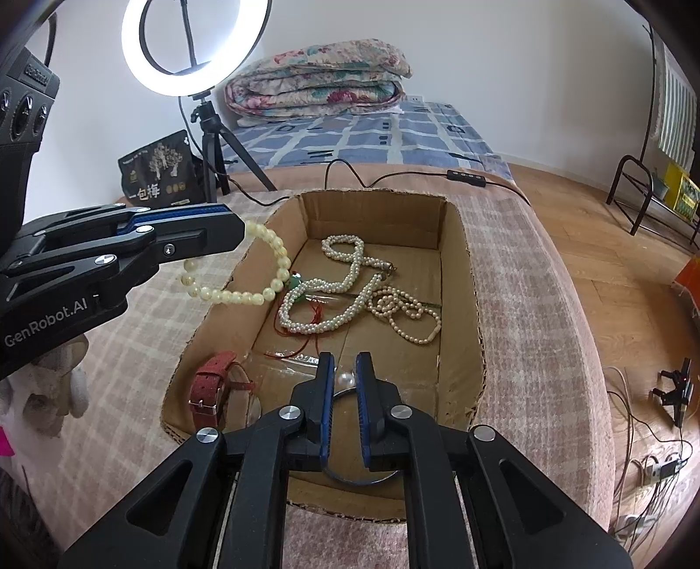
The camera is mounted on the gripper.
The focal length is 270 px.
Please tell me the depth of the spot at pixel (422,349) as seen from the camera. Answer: 20.3 cm
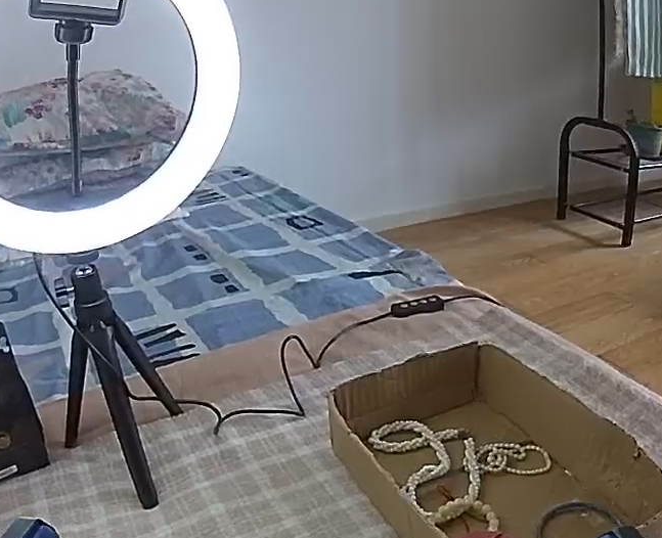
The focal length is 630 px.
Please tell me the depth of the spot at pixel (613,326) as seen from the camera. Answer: 139.7 cm
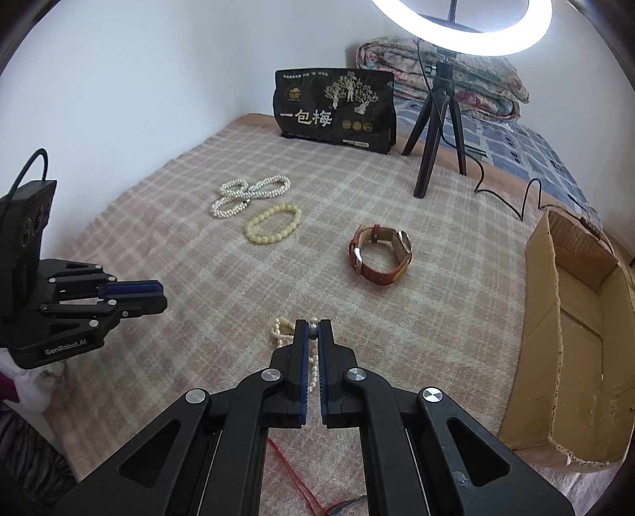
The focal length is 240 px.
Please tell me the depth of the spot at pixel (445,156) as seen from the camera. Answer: 37.5 cm
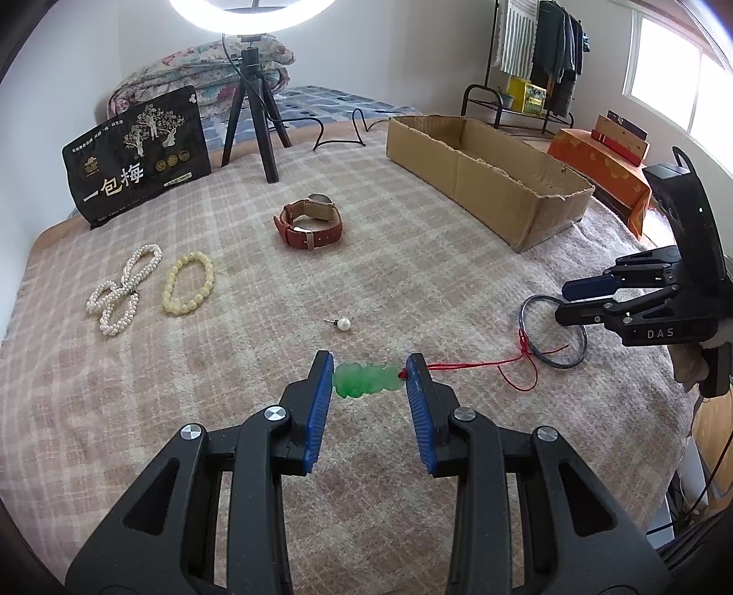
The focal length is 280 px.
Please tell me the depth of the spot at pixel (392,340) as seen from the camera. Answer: 17.9 cm
